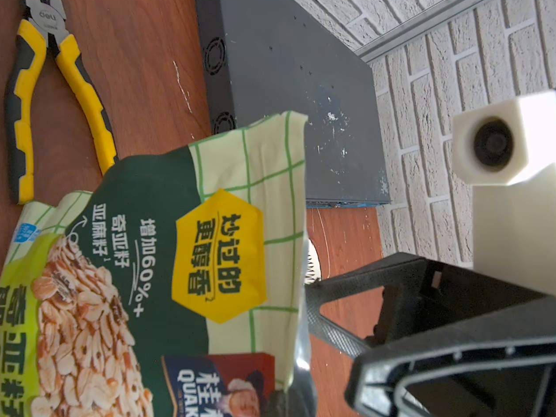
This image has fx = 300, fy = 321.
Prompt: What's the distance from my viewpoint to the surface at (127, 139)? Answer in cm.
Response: 28.4

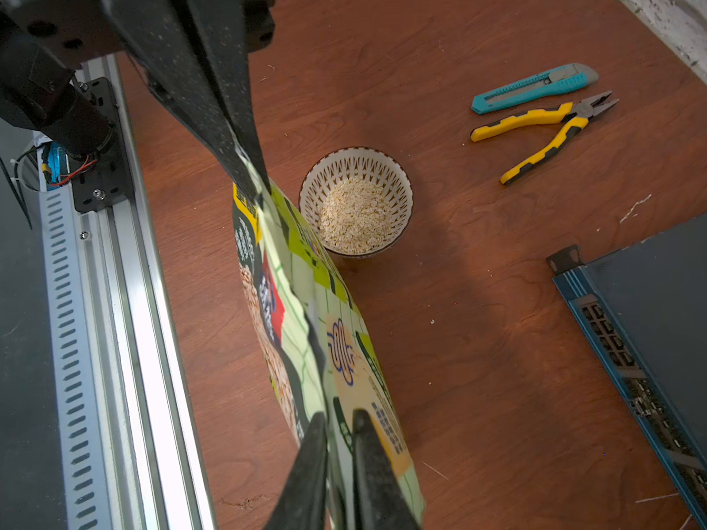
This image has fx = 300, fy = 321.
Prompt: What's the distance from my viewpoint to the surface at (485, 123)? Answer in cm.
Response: 39.0

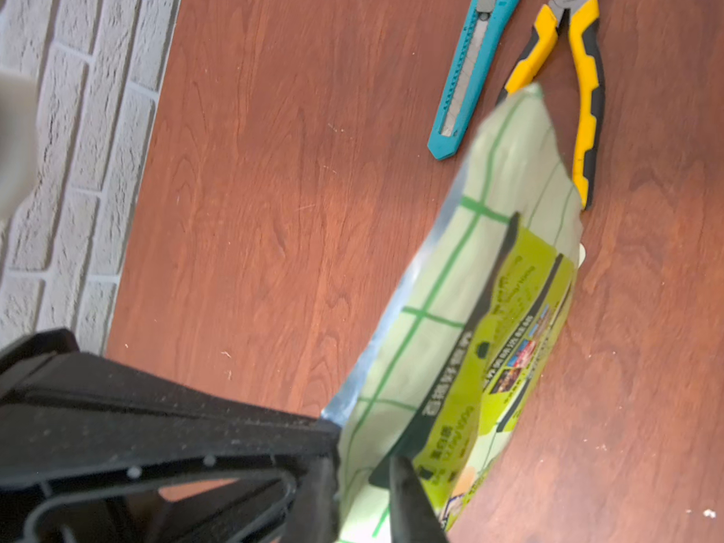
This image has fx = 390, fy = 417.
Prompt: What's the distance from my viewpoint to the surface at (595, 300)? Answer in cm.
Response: 24.2

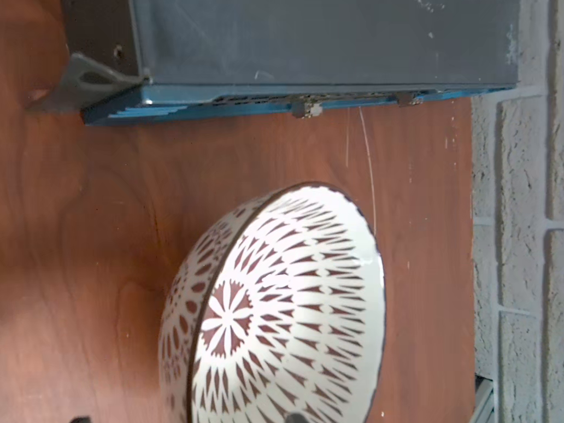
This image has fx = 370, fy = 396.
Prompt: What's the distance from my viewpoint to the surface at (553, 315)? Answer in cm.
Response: 54.0

